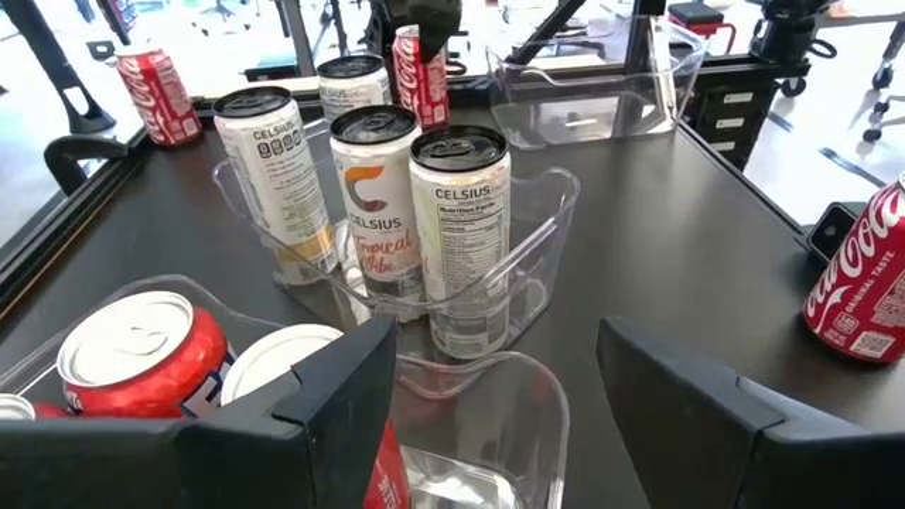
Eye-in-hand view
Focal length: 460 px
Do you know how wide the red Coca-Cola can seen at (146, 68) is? 7 cm
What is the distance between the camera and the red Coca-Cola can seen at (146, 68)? 58 cm
